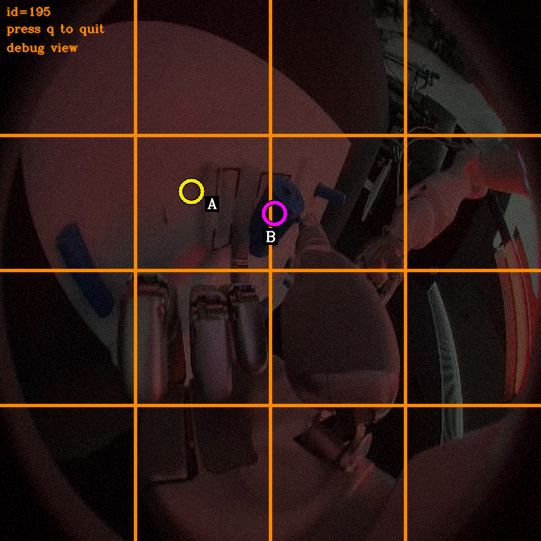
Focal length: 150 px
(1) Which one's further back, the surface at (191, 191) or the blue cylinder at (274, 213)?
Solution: The blue cylinder at (274, 213).
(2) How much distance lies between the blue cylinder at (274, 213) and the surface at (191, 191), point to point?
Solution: ~6.2 centimetres.
